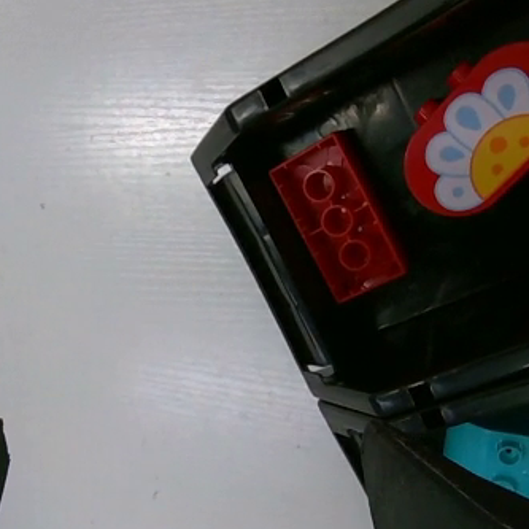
Is the black tray @ (240, 137) sitting left or right of the fingertips?
A. right
B. left
Answer: A
Which way must you shift to be aligned with the blue-green block @ (526, 456): left or right?
A. left
B. right
Answer: B
Guess how far the black tray @ (240, 137) is from the lens.
A. 10.9 cm
B. 21.3 cm
C. 41.8 cm
Answer: B
